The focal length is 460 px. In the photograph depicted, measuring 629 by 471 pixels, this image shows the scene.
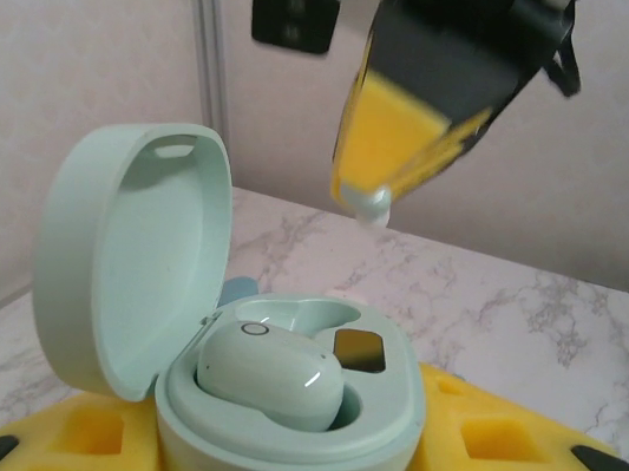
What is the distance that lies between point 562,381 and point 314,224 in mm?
397

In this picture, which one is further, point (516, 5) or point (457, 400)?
point (516, 5)

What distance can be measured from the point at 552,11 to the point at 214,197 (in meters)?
0.150

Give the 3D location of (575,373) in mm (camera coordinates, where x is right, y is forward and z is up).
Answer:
(273, 489, -145)

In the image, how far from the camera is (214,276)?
0.098 meters

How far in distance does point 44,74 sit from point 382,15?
1.730 ft

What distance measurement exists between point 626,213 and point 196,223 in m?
0.705

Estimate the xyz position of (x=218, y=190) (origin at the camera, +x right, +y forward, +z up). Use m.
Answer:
(-0.020, 0.096, 0.009)

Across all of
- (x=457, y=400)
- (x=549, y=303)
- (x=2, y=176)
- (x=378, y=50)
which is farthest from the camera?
(x=549, y=303)

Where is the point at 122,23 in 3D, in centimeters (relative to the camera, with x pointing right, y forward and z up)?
(-26.7, 63.0, 29.5)

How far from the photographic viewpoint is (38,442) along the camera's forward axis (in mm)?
56

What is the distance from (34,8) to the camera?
1.685ft

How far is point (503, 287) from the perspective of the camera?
0.614 metres

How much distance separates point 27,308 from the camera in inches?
20.91

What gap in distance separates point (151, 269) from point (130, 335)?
0.013m

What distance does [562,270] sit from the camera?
714 mm

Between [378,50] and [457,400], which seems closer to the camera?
[457,400]

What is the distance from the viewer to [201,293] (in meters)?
0.096

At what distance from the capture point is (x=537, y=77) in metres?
0.613

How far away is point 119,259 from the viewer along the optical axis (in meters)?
0.068

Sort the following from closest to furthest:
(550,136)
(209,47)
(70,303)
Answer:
1. (70,303)
2. (550,136)
3. (209,47)

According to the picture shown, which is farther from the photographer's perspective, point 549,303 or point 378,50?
point 549,303

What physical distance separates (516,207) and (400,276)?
22.4 centimetres
